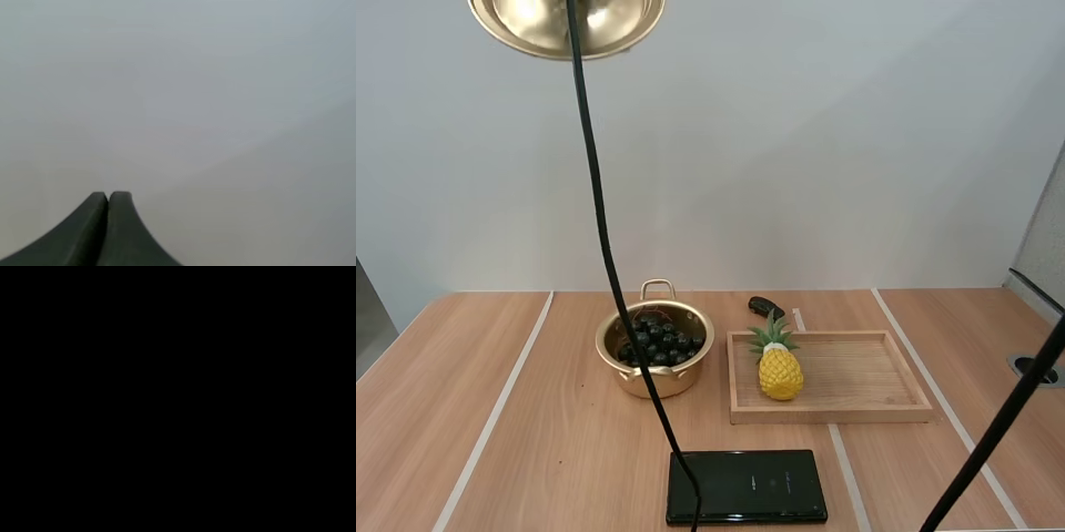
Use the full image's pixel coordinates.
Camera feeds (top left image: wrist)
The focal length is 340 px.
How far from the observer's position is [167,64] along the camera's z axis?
1.165ft

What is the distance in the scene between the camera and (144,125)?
404mm

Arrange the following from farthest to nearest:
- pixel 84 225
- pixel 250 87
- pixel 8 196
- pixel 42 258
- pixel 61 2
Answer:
1. pixel 8 196
2. pixel 250 87
3. pixel 61 2
4. pixel 84 225
5. pixel 42 258

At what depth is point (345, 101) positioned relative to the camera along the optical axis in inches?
14.45

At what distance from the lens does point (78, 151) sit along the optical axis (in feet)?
1.446

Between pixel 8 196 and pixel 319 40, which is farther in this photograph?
pixel 8 196

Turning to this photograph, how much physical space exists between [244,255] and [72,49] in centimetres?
39.6

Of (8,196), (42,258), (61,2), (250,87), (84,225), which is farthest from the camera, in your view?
(8,196)

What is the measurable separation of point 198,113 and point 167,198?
14.9 cm

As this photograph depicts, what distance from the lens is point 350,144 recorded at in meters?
0.398

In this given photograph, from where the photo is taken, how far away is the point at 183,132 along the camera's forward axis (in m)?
0.407

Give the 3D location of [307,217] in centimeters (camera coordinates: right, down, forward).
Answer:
(17.1, 11.3, 47.3)

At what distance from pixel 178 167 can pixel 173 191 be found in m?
0.046

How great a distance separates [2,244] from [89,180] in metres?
0.270

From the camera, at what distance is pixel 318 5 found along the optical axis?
312 mm

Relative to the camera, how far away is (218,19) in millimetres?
324

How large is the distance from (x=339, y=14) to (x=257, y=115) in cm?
12.8

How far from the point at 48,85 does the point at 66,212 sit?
0.229m

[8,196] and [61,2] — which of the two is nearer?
[61,2]

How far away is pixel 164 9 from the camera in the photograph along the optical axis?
0.321 metres

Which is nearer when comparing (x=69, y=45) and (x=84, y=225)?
(x=84, y=225)

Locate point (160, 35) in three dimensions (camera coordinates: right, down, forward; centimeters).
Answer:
(-1.8, -9.9, 33.7)

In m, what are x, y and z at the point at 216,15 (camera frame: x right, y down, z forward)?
(0.037, -0.113, 0.322)
